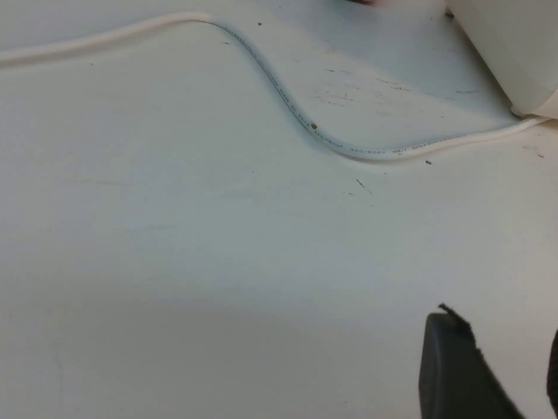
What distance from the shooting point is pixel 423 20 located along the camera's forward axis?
50.9cm

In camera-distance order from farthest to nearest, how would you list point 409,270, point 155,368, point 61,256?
point 409,270 > point 61,256 > point 155,368

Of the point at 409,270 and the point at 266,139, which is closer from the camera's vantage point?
the point at 409,270

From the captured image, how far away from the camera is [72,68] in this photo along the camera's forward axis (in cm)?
32.1

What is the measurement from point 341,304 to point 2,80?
8.61 inches

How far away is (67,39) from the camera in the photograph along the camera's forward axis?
34.1cm

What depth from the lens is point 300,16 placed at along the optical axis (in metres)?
0.448

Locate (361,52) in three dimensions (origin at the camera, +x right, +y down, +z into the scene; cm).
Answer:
(6.7, -12.7, 43.1)

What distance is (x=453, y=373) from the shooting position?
0.296ft

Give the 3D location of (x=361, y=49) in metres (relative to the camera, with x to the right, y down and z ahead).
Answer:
(0.067, -0.131, 0.434)

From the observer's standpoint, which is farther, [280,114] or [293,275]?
[280,114]

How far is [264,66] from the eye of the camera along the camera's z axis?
37.5cm

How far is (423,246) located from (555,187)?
13.8 centimetres

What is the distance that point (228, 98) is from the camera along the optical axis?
339mm

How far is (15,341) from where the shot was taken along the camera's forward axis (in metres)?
0.201

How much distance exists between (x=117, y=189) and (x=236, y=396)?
11.8cm

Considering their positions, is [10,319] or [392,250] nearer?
[10,319]

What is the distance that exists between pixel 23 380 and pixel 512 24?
0.402 meters

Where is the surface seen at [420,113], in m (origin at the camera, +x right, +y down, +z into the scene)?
(0.104, -0.070, 0.387)

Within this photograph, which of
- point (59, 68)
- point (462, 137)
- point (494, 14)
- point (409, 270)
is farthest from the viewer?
point (494, 14)

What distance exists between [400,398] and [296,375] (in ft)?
0.148

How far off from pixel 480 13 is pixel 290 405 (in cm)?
37.5

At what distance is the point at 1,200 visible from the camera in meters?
0.243
